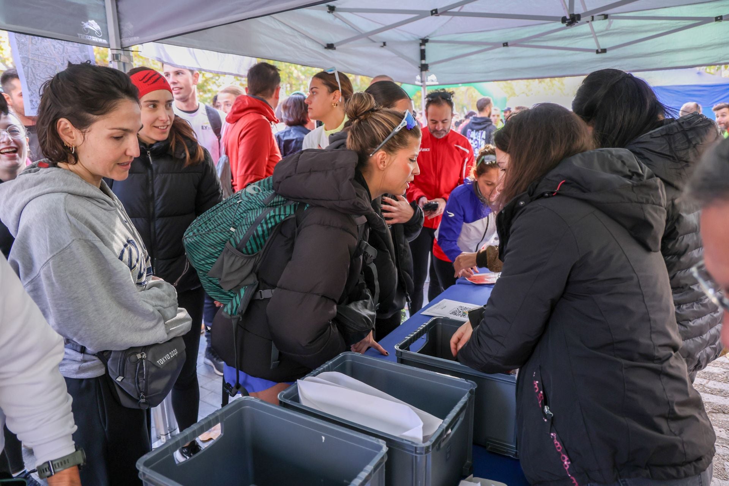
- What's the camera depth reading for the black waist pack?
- about 1.41 meters
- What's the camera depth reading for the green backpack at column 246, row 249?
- about 1.58 meters
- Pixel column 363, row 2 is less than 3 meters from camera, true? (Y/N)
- N
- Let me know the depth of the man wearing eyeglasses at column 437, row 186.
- about 3.36 meters
